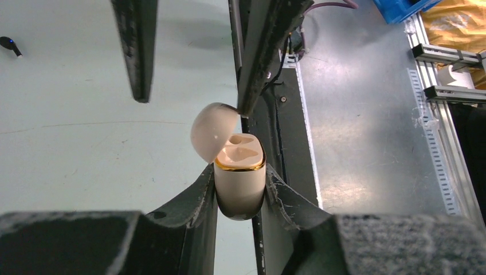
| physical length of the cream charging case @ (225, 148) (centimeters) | 5.1 |
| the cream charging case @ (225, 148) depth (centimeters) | 10.5 |
